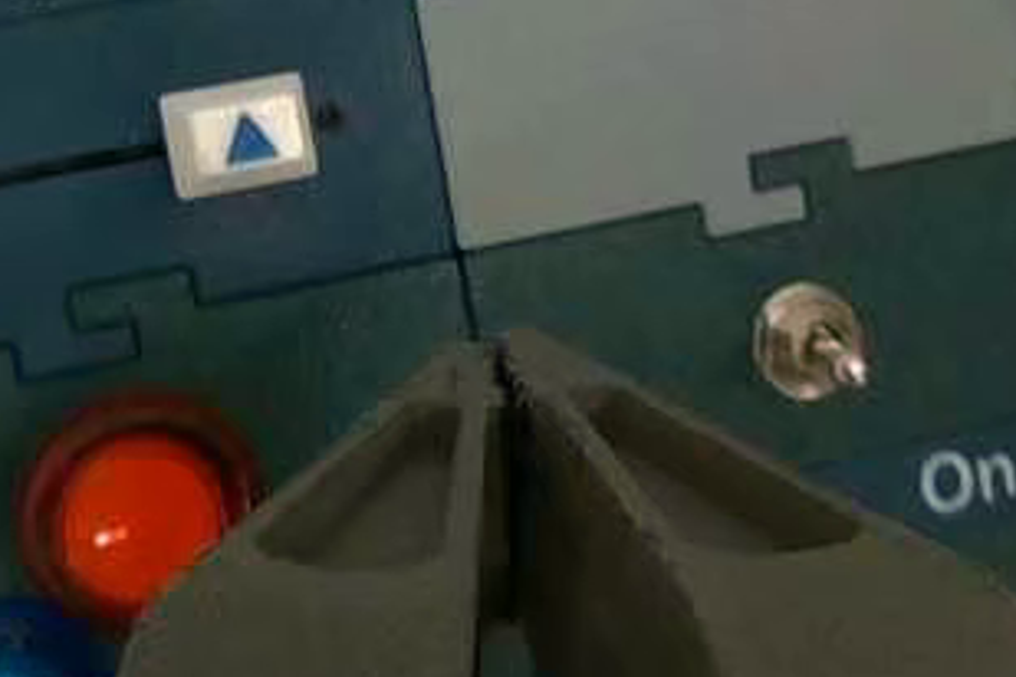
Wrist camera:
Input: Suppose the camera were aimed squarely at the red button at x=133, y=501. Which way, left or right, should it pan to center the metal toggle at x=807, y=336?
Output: right
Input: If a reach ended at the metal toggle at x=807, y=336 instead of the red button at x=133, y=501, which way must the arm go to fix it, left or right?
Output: left
